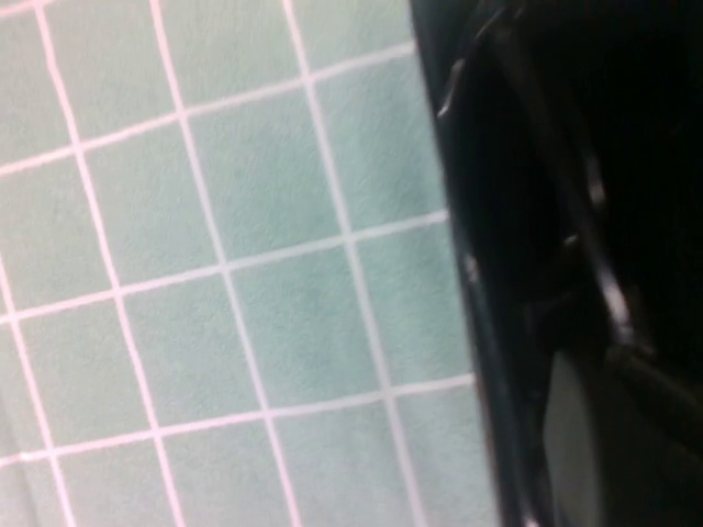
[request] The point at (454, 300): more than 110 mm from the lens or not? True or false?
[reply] true
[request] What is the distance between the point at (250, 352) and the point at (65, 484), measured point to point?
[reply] 78 mm
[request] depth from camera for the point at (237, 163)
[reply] 192 mm
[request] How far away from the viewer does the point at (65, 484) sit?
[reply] 215 mm
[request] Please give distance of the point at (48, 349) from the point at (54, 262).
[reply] 28 mm
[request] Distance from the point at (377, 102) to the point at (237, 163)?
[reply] 44 mm
